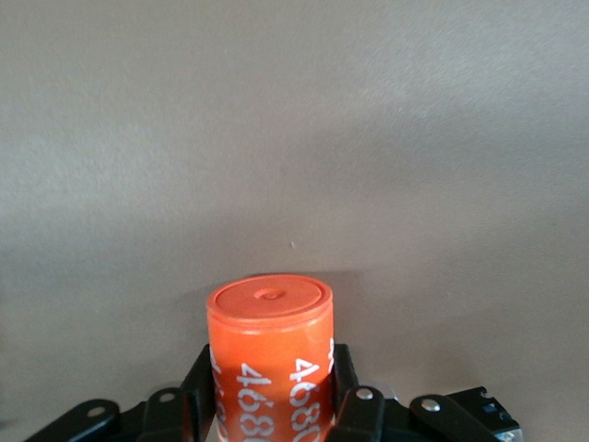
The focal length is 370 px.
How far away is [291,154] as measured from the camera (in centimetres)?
15.2

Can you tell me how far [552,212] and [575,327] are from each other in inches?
2.24

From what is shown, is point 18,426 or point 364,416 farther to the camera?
point 18,426

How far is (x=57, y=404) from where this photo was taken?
166 mm

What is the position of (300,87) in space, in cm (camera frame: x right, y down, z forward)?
(0.2, -5.4, 14.8)

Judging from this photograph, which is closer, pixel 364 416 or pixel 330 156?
pixel 364 416

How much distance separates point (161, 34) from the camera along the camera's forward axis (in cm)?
14.3

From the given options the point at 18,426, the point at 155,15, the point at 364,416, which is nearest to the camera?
the point at 364,416

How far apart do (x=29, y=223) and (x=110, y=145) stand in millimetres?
48

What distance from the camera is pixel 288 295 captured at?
0.133 m

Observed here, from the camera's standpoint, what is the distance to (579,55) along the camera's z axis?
14.8 centimetres

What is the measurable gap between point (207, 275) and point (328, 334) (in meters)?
0.061

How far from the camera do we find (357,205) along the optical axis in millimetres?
156

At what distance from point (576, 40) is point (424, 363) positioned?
0.152 m

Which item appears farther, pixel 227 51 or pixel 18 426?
pixel 18 426

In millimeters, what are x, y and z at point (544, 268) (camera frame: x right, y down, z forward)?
(113, 21, 162)

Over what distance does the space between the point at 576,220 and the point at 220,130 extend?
6.28 inches

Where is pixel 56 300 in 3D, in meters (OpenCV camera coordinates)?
(-0.104, 0.035, 0.159)

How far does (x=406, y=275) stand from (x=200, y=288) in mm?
91

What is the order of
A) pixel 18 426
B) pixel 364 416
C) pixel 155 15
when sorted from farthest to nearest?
pixel 18 426
pixel 155 15
pixel 364 416

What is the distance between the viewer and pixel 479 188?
15.6cm

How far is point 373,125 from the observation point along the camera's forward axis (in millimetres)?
151

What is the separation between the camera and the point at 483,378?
0.170 m
